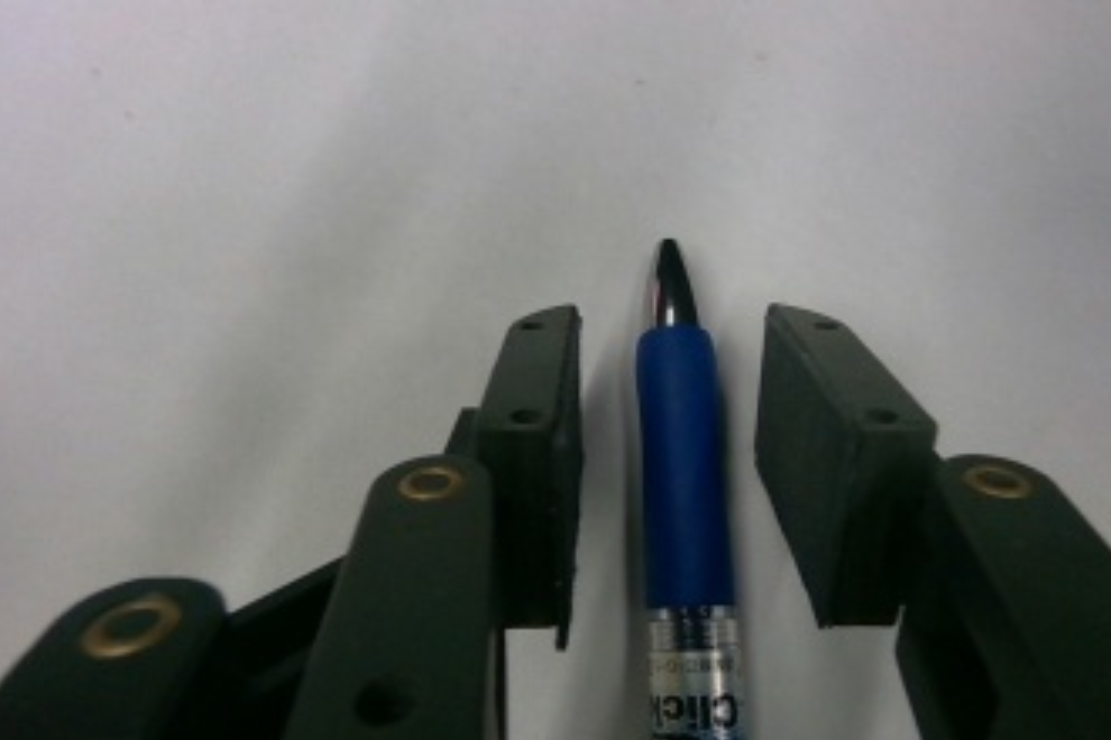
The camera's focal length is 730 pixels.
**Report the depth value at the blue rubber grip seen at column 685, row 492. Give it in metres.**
Approximately 0.097 m

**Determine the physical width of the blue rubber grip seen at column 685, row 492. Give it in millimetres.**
Approximately 11 mm

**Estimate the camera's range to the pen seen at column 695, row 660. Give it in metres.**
Approximately 0.089 m

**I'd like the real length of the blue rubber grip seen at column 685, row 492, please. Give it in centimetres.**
Approximately 3.8 cm

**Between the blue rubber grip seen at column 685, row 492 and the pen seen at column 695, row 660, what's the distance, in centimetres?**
Approximately 2.1 cm

